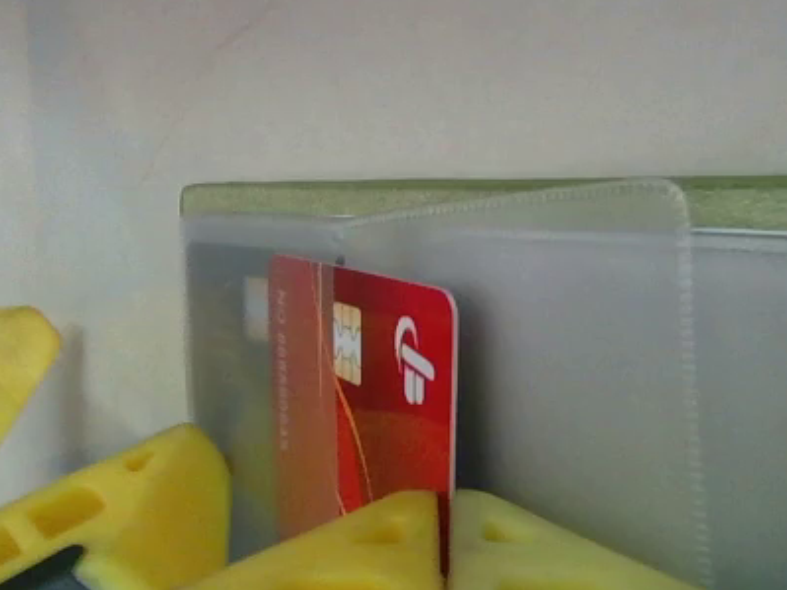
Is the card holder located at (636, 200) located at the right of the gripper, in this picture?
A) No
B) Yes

B

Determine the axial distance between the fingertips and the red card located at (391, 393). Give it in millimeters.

19 millimeters.

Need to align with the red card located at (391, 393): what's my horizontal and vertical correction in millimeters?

Left: 7 millimeters, up: 6 millimeters.

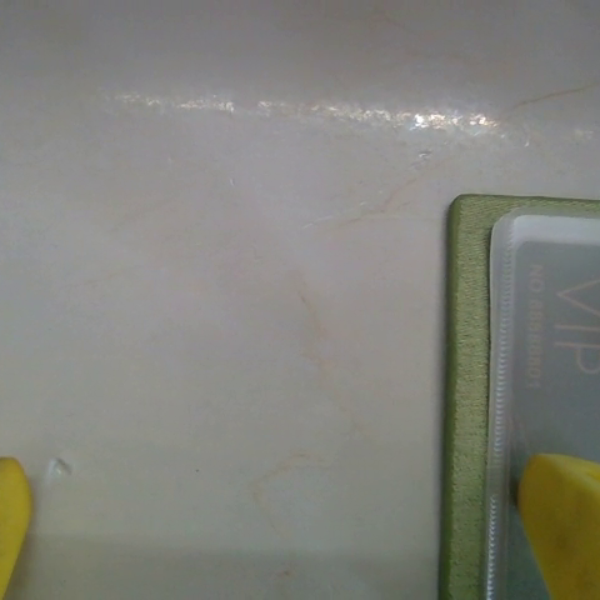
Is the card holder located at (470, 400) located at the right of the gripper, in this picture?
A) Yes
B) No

A

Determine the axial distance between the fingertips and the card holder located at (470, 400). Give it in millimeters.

14 millimeters.

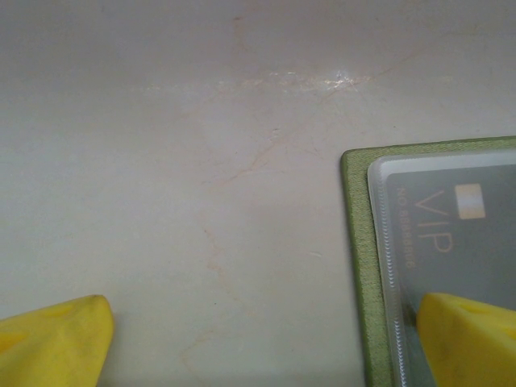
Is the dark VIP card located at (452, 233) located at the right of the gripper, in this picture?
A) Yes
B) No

A

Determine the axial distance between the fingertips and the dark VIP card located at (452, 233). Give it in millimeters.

13 millimeters.

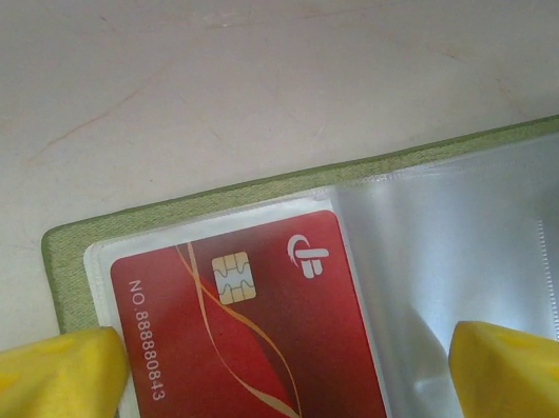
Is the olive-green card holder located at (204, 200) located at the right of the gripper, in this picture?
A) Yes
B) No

B

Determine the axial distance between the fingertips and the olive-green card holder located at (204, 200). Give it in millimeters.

23 millimeters.

